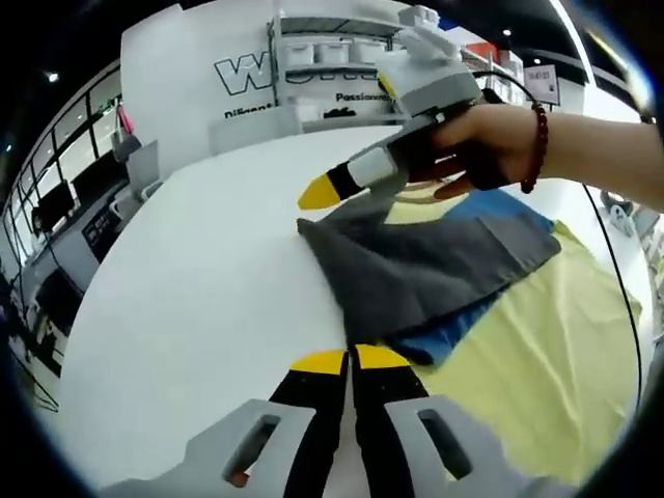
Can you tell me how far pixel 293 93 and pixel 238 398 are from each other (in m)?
2.632

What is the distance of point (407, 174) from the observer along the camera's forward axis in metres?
0.154

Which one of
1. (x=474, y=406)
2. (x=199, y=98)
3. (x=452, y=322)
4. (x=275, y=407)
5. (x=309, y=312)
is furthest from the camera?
(x=199, y=98)

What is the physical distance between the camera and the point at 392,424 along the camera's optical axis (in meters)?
0.049

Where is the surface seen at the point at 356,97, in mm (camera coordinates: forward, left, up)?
(2250, -234, 1880)

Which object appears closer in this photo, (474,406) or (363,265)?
(474,406)

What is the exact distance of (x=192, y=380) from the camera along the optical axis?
0.109m

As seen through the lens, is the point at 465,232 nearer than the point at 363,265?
No

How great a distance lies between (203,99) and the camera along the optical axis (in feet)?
5.200

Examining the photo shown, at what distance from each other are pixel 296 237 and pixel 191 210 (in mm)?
247

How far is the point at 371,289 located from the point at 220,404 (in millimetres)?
133

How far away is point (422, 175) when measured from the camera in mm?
179

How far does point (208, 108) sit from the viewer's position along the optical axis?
166.9 cm

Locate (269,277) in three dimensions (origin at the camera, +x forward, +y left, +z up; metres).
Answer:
(0.188, 0.060, -0.025)

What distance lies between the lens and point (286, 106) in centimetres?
87.6

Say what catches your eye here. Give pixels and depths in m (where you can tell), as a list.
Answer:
- shirt (540,342)
- white table (187,311): 0.158 m
- red bead bracelet (537,145)
- grey sleeve (425,265): 0.174 m
- blue sleeve (441,337): 0.123 m

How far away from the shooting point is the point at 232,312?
6.22 inches

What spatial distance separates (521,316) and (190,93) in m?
2.722
